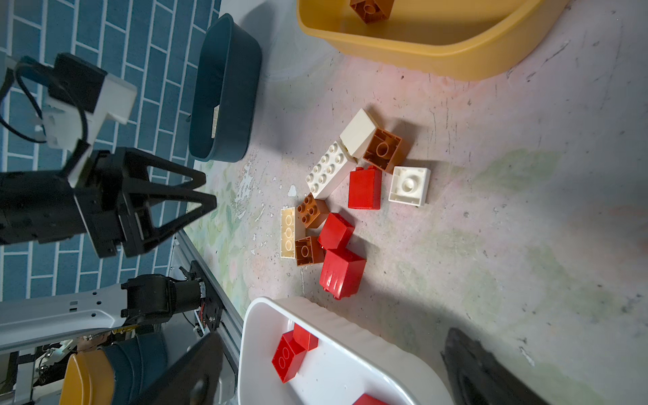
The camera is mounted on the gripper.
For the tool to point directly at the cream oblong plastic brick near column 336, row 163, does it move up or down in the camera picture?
Move the hand up.

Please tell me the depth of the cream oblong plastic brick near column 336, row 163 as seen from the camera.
About 10.5 inches.

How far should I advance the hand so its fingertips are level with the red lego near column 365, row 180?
Approx. 6.5 inches.

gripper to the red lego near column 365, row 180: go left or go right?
My answer: right.

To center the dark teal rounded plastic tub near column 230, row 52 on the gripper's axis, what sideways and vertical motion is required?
6.4 inches to the left and 5.3 inches up.

